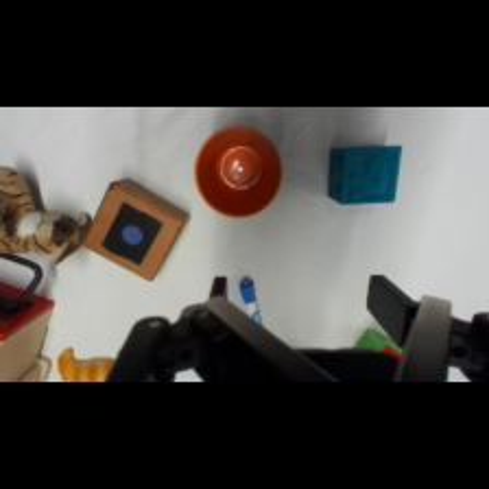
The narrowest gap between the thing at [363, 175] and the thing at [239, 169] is 0.065 metres.
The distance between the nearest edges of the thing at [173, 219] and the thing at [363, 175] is 0.163 metres.
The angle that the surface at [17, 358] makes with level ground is 89 deg.
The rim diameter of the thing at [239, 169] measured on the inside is 0.074 metres.
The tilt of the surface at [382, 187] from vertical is 87 deg.
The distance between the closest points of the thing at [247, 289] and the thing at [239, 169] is 0.104 metres.
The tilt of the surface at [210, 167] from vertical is 8 deg.
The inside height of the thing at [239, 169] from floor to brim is 0.076 metres.
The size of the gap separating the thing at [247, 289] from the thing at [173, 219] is 0.099 metres.
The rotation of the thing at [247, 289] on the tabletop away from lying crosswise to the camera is 77 deg.
